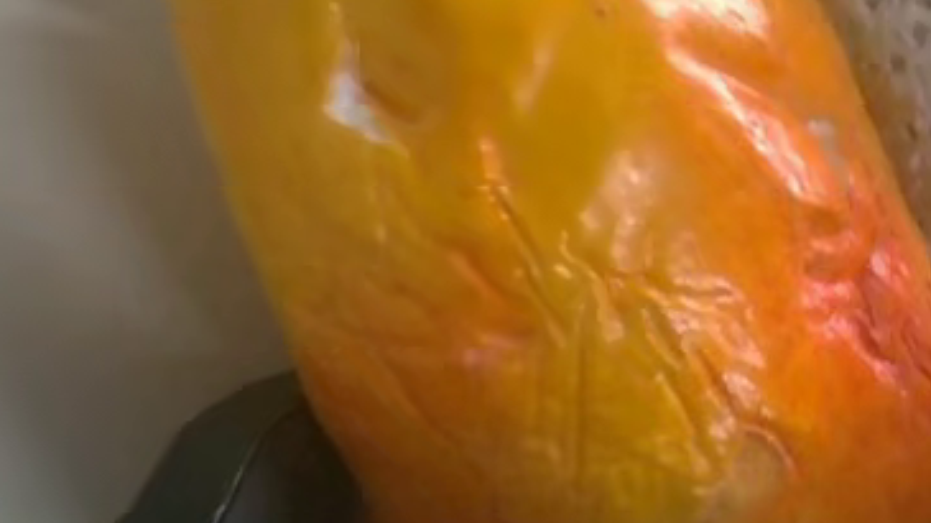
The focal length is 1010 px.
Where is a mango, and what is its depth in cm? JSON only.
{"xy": [580, 230], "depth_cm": 6.3}
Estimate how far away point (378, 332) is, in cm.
6.4
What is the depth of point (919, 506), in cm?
7.6
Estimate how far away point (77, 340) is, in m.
0.087
